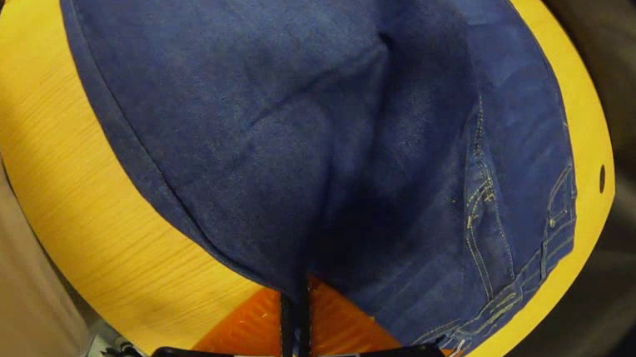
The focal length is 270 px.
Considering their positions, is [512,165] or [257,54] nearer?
[257,54]

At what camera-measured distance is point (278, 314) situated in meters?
0.102

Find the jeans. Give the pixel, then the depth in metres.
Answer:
[260, 82], 0.126 metres

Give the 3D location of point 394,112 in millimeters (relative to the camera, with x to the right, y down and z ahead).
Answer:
(44, -42, 143)

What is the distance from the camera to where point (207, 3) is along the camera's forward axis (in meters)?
0.113

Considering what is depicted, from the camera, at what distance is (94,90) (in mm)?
100

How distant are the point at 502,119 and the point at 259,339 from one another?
230 millimetres

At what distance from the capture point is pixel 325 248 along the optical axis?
0.454 ft

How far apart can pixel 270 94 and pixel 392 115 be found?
68 millimetres

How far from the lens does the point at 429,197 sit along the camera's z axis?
0.501 feet

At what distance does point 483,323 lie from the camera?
0.169 metres

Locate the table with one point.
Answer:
(77, 199)

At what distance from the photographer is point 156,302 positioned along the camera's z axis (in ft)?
0.385

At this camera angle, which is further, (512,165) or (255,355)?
(512,165)

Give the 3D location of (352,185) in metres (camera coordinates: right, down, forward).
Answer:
(0.018, 0.005, 0.141)

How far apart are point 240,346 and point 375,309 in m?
0.099

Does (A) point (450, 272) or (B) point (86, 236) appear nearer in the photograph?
(B) point (86, 236)

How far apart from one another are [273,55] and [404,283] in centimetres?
17.1

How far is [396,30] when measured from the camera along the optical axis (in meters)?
0.143
